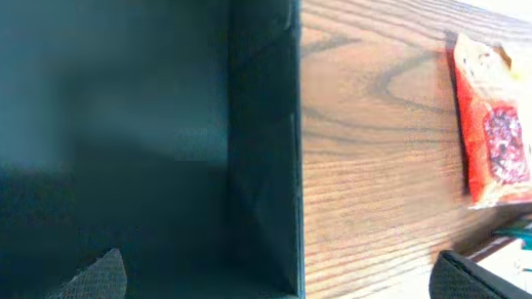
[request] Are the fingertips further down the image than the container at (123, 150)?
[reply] yes
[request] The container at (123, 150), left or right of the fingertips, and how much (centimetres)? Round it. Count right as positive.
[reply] -8
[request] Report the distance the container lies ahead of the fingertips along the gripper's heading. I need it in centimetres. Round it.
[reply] 9
